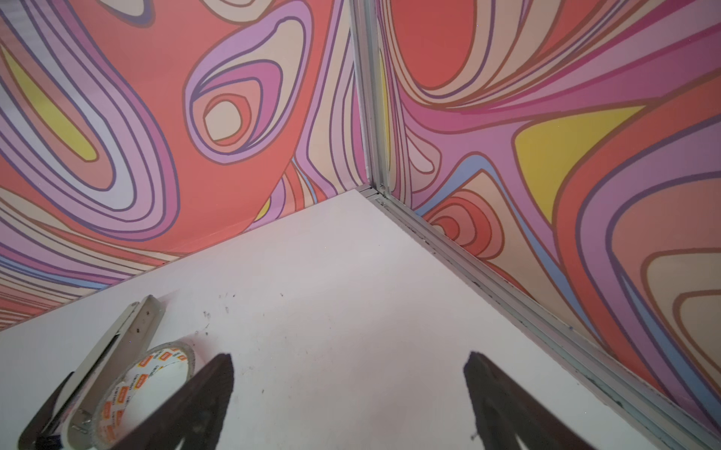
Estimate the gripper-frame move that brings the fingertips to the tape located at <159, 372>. Left: 20.4 cm, down: 17.5 cm and forward: 12.0 cm.
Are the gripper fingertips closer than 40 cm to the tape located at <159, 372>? Yes.
